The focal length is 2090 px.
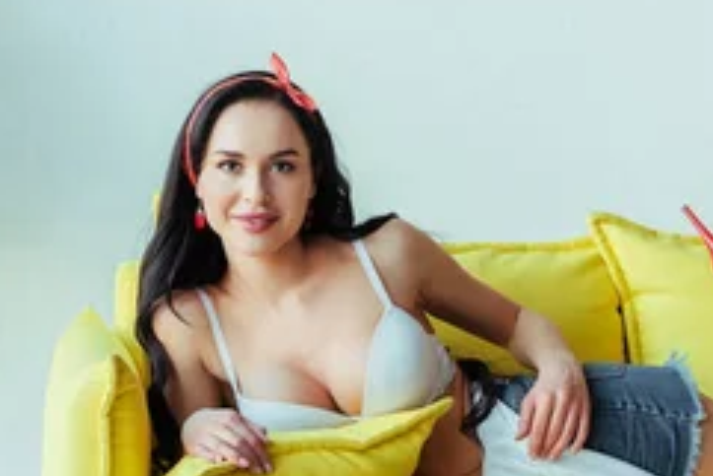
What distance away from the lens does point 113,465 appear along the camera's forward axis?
2573mm

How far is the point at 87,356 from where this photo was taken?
2.76 meters

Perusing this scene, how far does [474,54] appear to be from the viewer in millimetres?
4012

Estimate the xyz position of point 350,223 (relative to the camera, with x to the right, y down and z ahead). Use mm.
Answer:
(-8, -21, 3083)

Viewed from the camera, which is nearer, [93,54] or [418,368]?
[418,368]

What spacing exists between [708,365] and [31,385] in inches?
54.1

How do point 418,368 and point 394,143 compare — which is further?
point 394,143

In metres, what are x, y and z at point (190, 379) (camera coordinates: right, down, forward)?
(-0.23, 0.19, 2.90)

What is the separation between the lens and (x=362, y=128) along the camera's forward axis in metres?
3.99

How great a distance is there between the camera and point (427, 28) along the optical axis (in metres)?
4.00

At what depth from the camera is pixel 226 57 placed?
3.96 m

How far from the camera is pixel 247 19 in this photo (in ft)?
13.0

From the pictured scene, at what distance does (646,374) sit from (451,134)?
1088mm

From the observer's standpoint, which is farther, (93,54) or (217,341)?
(93,54)

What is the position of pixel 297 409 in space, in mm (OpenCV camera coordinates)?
(-80, 233, 2855)

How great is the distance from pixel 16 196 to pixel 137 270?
2.56 feet

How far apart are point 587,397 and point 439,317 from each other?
28 centimetres

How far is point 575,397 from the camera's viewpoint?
9.58 feet

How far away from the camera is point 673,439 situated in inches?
114

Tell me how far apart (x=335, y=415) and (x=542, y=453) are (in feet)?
0.97

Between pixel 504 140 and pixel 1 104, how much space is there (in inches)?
36.7
